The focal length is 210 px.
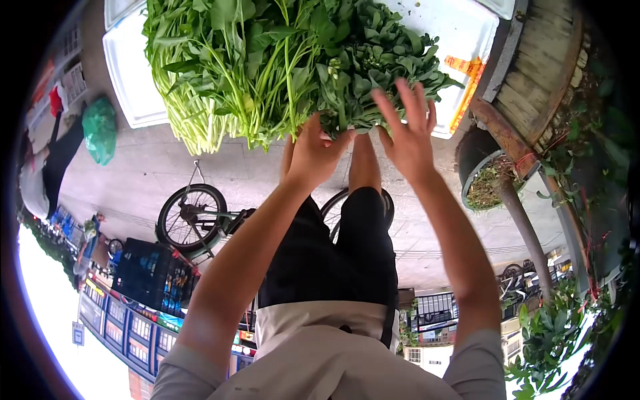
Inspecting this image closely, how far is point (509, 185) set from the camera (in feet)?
2.415

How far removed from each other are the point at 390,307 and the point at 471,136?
911 mm

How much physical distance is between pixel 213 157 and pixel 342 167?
793mm

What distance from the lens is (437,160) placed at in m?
1.031

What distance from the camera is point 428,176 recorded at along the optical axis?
0.341m

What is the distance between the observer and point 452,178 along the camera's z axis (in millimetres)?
1161

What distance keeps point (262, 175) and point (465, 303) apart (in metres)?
1.139

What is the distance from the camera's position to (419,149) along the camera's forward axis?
33.1 cm

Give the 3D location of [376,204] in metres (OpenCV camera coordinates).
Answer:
(0.134, 0.009, 0.576)

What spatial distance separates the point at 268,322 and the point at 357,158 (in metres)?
0.597

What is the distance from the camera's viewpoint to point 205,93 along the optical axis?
0.292m

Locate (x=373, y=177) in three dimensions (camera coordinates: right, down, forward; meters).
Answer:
(0.139, -0.074, 0.637)

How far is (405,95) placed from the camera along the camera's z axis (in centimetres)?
29.3

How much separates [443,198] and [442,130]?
0.342 metres

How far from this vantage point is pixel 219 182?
1.254 m

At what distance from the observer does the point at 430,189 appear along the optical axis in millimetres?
339

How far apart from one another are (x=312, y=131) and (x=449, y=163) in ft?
3.443

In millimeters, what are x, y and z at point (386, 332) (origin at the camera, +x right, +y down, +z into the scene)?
(132, 299, 389)
